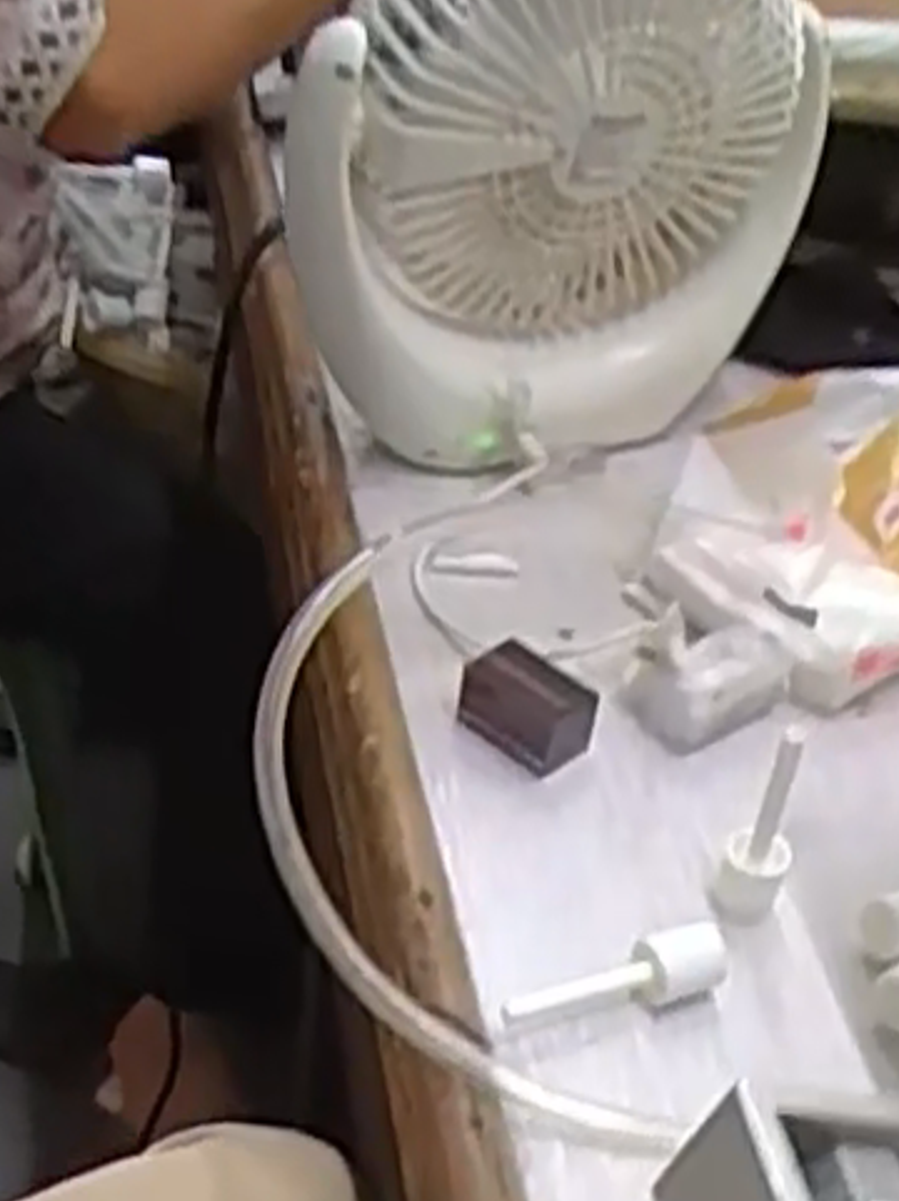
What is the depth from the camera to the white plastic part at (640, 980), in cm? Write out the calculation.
Opposite edges: (501, 1022), (727, 951)
Physical size across the line of sight ≈ 6.3 cm
Size in pixels = √((727 − 501)² + (1022 − 951)²) = 237 px
Focal length ≈ 1690 px
Distance = focal length × physical size / size in pixels = 1690 × 6.3 / 237 = 44.9 cm
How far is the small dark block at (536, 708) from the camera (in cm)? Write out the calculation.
Opposite edges: (464, 665), (587, 749)
Physical size across the line of sight ≈ 4.7 cm
Size in pixels = √((587 − 464)² + (749 − 665)²) = 149 px
Distance = focal length × physical size / size in pixels = 1690 × 4.7 / 149 = 53.3 cm
